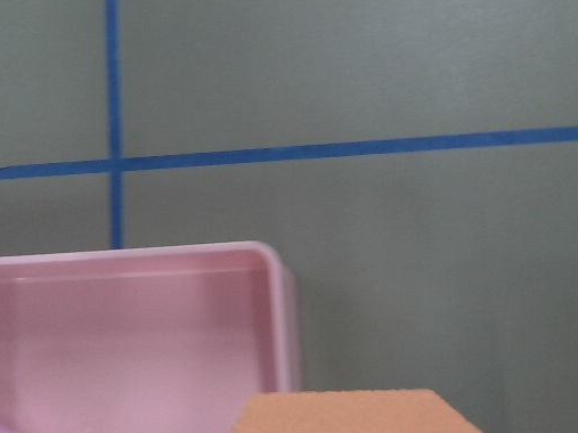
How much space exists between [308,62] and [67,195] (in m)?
0.207

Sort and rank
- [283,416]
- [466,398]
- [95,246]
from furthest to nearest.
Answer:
[95,246] > [466,398] > [283,416]

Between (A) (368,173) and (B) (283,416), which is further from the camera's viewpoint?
(A) (368,173)

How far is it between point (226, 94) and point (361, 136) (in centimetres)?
10.6

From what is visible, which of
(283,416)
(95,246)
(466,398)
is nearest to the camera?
(283,416)

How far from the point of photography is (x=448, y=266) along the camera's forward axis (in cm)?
35.2

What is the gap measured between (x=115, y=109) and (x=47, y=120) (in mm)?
56

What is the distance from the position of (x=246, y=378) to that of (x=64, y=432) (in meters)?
0.139

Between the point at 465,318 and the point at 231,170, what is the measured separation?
0.632 ft

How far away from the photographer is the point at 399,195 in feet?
1.189

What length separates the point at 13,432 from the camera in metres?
0.380

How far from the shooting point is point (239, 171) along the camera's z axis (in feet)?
1.258

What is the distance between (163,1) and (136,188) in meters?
0.146

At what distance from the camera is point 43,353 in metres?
0.388

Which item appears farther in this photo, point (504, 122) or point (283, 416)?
point (504, 122)

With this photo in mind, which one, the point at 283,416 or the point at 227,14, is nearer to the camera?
the point at 283,416

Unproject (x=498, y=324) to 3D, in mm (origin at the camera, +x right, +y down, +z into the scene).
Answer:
(139, 71, 343)

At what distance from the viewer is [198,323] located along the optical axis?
371mm

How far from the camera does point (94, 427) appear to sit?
375 millimetres

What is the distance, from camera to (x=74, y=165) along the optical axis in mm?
406

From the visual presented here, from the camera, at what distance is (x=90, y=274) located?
1.262 ft

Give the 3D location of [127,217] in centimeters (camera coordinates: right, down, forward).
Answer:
(-12.0, 0.0, 39.4)

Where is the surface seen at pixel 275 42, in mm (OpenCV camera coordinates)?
(-10, -128, 390)
